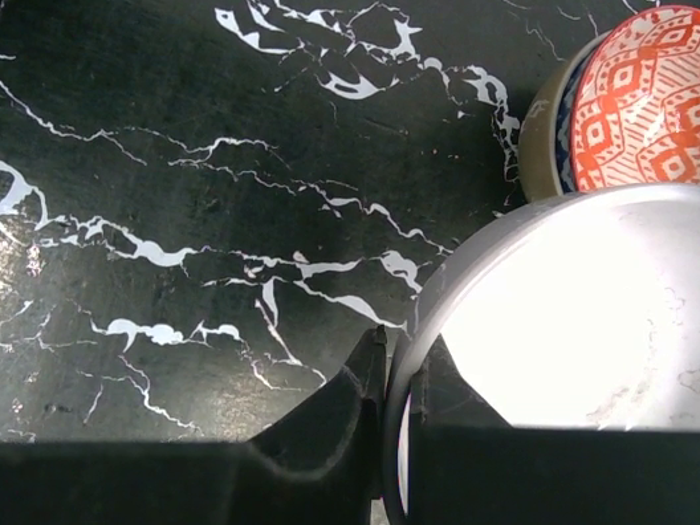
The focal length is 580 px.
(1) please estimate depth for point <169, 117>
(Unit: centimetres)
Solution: 25.6 centimetres
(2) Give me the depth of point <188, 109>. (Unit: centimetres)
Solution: 25.8 centimetres
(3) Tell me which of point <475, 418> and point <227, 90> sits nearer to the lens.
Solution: point <475, 418>
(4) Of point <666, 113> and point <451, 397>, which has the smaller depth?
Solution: point <451, 397>
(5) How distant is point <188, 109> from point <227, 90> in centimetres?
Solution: 1.8 centimetres
